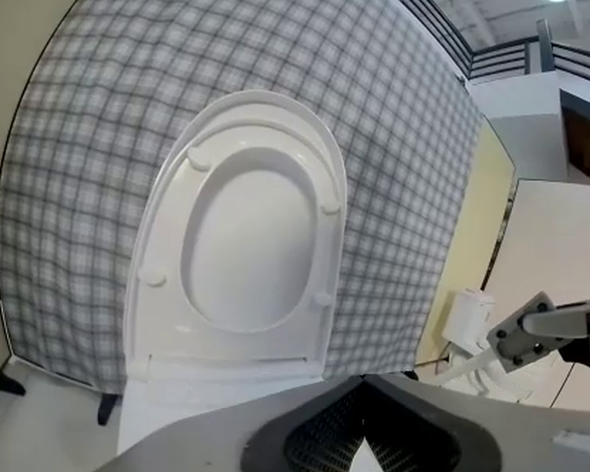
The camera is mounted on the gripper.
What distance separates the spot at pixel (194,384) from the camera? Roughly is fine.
31 centimetres
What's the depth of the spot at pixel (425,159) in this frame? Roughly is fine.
82 centimetres
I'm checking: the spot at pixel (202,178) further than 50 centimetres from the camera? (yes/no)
No
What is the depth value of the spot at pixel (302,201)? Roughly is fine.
46 centimetres
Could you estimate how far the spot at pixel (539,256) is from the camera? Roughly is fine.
97 centimetres
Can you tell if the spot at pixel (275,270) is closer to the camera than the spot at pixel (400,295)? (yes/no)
Yes
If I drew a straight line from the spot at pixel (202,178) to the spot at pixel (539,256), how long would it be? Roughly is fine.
209 centimetres
